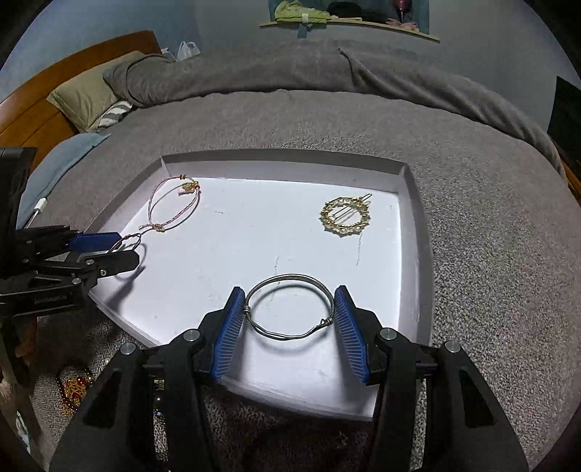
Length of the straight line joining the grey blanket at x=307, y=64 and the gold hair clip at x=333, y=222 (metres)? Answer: Estimated: 0.544m.
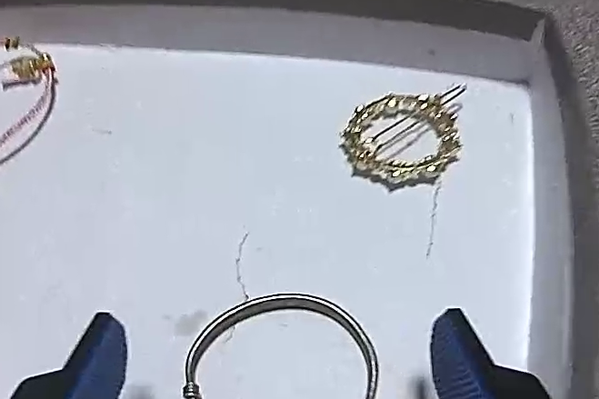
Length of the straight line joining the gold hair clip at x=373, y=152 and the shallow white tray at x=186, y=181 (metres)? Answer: Estimated: 0.065m.
